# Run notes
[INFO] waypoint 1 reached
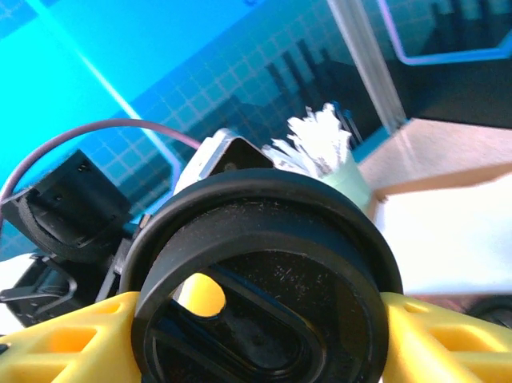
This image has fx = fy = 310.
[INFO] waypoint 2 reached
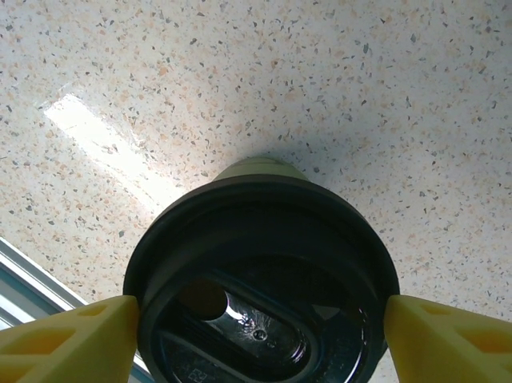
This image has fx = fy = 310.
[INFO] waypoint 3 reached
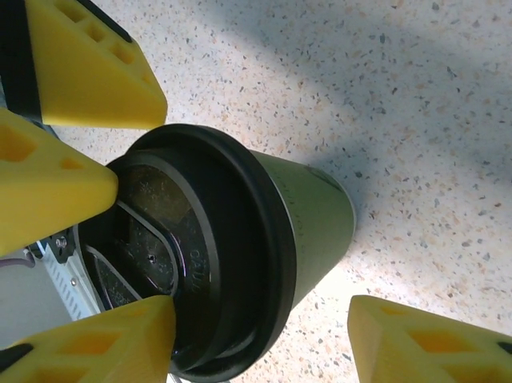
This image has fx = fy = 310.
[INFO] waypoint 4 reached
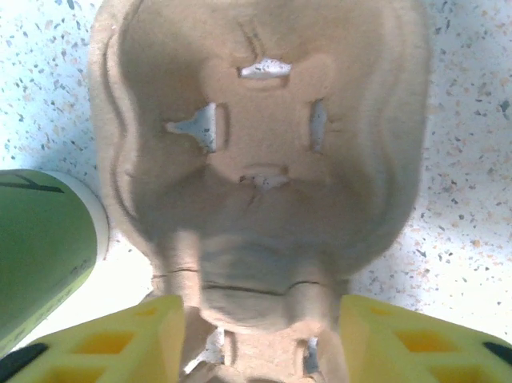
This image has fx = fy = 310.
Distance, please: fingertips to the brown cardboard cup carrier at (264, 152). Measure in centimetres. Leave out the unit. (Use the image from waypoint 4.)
6.9
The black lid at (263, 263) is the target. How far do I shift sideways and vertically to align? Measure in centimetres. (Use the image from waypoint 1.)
right: 0.0, up: 2.0
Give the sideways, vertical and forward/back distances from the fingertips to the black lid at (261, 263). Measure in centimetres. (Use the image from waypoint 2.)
left: 0.0, up: 1.9, back: 0.2
